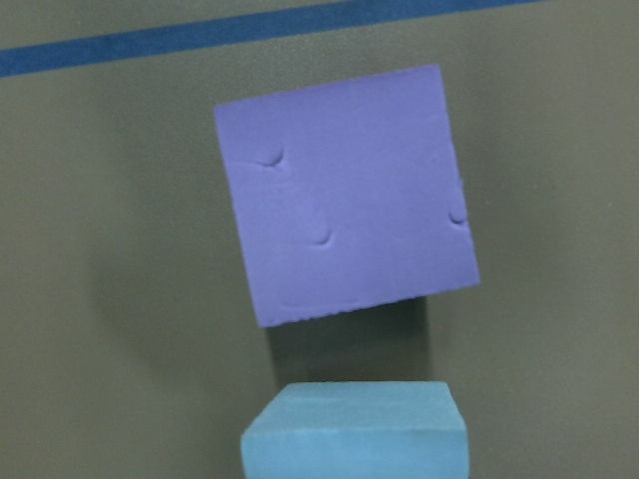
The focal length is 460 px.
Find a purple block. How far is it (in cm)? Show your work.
Position in the image: (346, 194)
Edge pixels: (236, 217), (458, 174)
Size in pixels = √((458 − 236)² + (217 − 174)²) = 226 px
Physical size ≈ 6.0 cm
Distance from the camera = focal length × physical size / size in pixels = 460 × 6.0 / 226 = 12.2 cm
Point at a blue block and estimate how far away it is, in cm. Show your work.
Position in the image: (322, 429)
Edge pixels: (247, 430), (465, 430)
Size in pixels = 465 − 247 = 218 px
Physical size ≈ 5.5 cm
Distance from the camera = focal length × physical size / size in pixels = 460 × 5.5 / 218 = 11.6 cm
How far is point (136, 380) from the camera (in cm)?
18.4
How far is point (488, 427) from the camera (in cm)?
18.9
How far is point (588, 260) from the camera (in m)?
0.186
